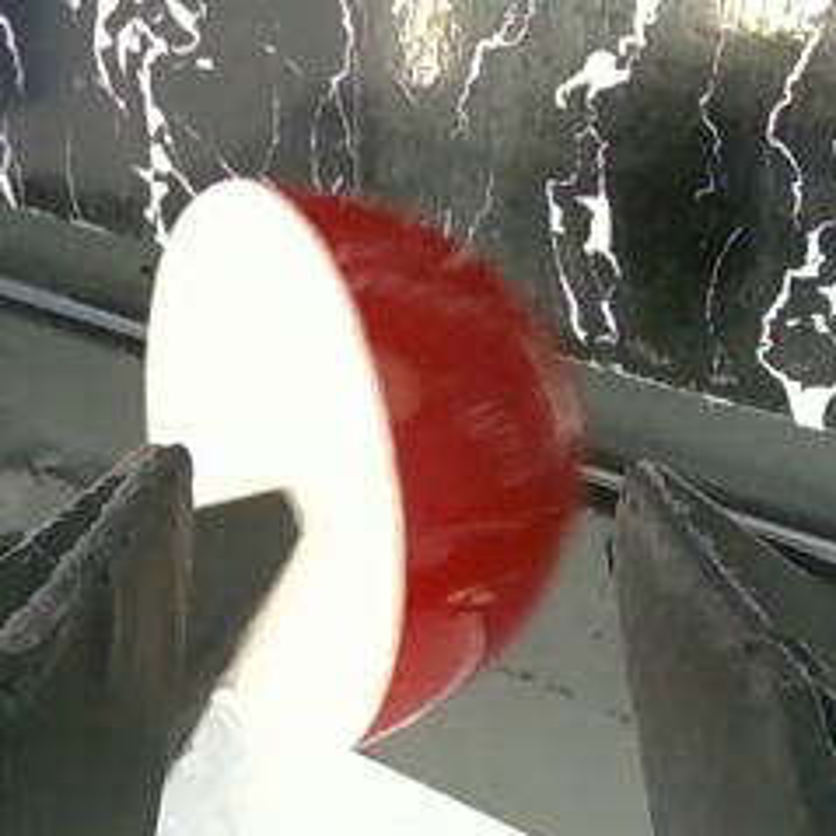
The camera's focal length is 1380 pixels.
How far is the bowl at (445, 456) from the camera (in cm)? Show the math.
Physical size ≈ 9.8 cm
Edge pixels: (291, 190), (451, 690)
Size in pixels = sqrt((451 - 291)^2 + (690 - 190)^2) = 525 px
Depth = focal length * physical size / size in pixels = 1380 * 9.8 / 525 = 25.8 cm
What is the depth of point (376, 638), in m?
0.246
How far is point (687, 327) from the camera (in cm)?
34.5
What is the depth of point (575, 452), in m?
0.263
